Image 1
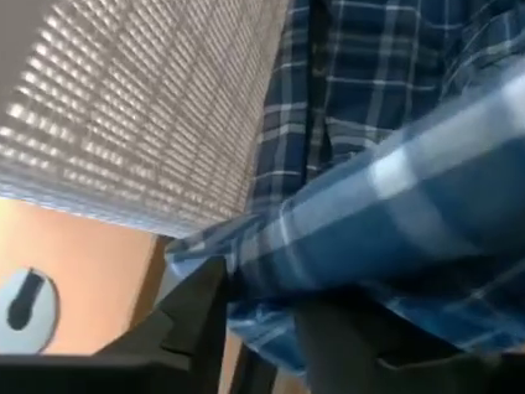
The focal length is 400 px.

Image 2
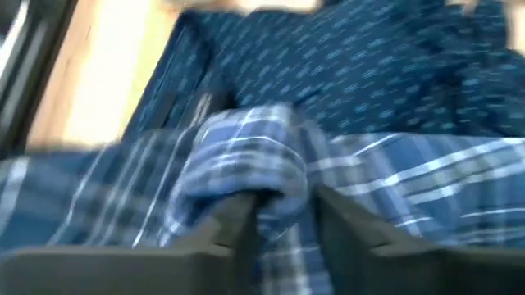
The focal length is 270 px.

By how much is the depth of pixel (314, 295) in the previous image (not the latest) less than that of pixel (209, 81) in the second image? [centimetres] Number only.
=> 12.8
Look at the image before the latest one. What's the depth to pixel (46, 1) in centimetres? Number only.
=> 9.5
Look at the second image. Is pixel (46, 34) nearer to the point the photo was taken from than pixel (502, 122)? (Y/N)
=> N
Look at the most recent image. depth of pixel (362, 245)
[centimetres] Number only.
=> 6.0
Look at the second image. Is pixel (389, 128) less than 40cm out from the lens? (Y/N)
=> Y
